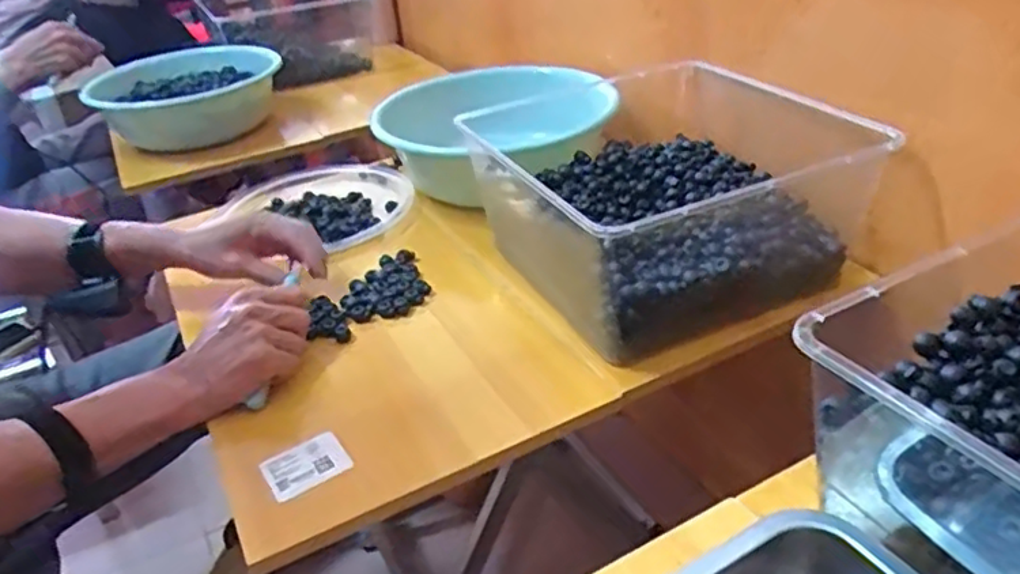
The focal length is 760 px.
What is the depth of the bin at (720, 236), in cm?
76.1
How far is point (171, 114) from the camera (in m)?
1.198
